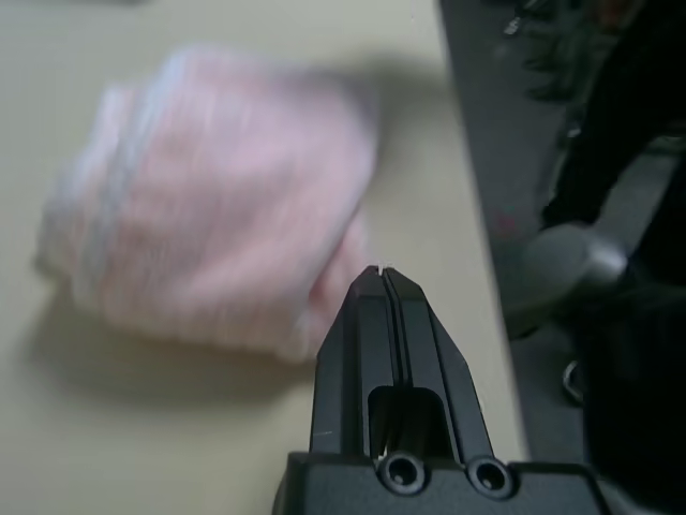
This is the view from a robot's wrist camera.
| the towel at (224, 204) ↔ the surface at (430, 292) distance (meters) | 0.11 |
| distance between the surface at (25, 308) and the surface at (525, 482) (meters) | 0.19 |
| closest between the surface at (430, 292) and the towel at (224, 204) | towel at (224, 204) |
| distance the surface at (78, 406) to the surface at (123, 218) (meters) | 0.07 |
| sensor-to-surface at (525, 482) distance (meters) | 0.06 |
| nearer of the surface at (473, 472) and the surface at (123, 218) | surface at (473, 472) |
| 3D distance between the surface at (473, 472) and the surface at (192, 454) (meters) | 0.11 |
